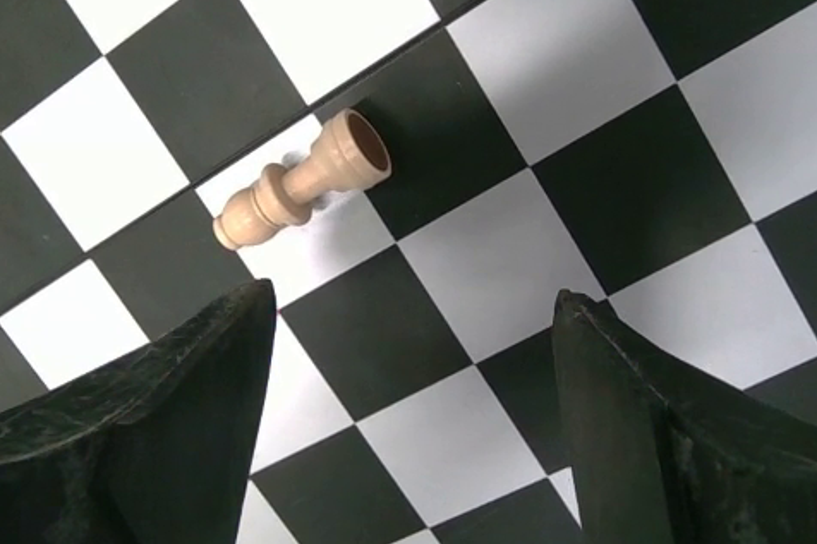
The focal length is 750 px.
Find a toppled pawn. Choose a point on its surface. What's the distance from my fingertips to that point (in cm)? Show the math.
Where the fingertips would meet: pixel (407, 304), depth ≈ 14.9 cm
Toppled pawn: pixel (345, 165), depth ≈ 15.7 cm
Forward = object depth − fingertip depth = 15.7 − 14.9 = 0.8 cm
Right of the fingertips ≈ -1.3 cm
Down from the fingertips ≈ -2.8 cm
Distance = √(forward² + right² + down²) = √(0.8² + (-1.3)² + (-2.8)²) = 3.2 cm
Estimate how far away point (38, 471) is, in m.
0.060
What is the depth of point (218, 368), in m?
0.111
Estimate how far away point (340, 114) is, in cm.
15.8
